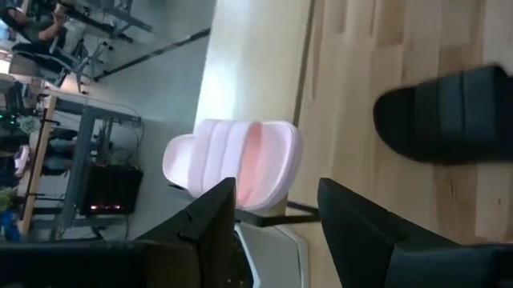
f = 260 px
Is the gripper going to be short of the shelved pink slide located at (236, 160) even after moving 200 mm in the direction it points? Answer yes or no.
no
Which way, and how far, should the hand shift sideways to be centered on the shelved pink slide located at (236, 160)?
32 mm left
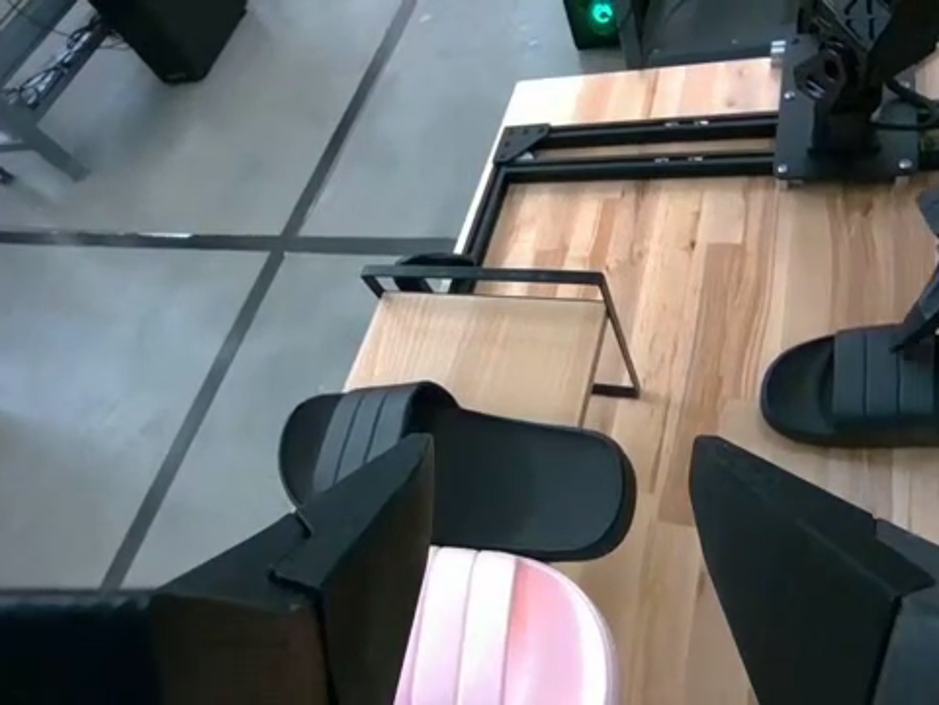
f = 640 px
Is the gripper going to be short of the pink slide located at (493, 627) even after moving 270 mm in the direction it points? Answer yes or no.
no
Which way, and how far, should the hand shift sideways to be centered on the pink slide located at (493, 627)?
22 mm left
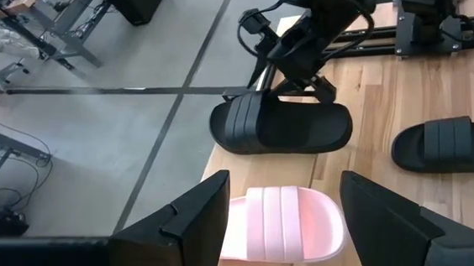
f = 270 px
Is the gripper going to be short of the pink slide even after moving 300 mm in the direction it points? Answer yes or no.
no
